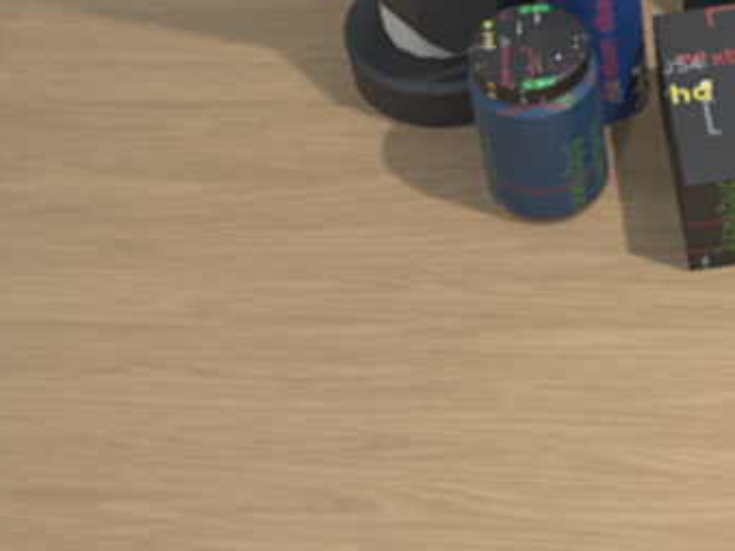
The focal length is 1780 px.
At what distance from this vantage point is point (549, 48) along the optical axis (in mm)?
887

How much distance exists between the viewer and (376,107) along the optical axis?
1.022 meters

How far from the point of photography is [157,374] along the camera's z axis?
935mm

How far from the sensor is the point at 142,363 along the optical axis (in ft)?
3.089

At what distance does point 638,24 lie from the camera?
3.101 feet

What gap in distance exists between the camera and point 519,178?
925 millimetres

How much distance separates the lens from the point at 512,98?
2.893ft
